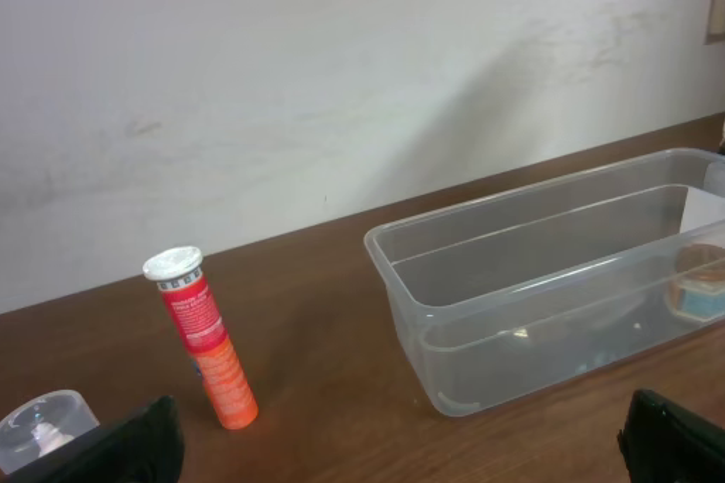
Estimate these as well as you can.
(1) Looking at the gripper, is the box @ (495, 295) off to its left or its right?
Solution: right
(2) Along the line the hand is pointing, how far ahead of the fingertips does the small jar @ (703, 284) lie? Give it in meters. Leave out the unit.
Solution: 0.220
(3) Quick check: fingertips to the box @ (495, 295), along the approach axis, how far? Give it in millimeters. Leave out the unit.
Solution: 160
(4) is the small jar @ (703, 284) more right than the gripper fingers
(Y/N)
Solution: Y.
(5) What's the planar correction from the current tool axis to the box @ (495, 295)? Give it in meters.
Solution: 0.052 right; 0.067 down
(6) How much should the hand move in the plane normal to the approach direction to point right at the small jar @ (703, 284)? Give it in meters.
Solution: 0.217 right; 0.094 down
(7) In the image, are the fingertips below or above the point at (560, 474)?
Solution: Above.
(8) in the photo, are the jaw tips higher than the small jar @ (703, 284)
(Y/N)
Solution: N.
